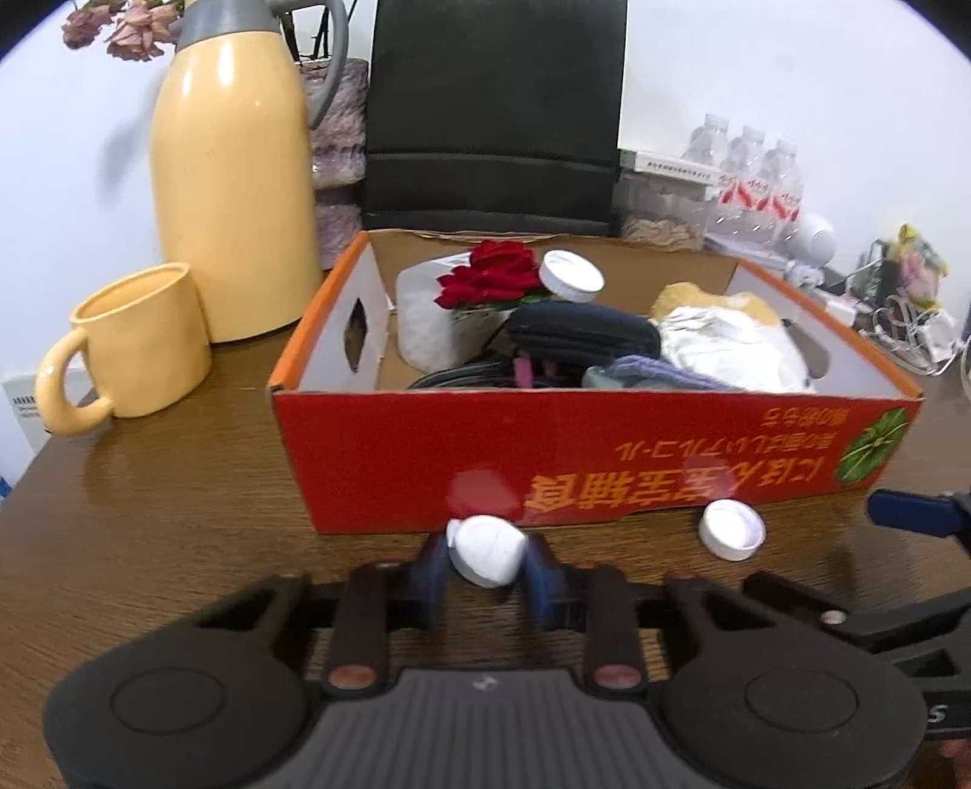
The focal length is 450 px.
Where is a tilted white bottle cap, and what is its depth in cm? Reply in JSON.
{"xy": [489, 550], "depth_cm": 15.7}
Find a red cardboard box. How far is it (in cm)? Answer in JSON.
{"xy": [377, 462], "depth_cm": 15.0}
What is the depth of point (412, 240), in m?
0.313
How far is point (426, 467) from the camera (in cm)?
15.4
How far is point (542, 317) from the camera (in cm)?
19.1
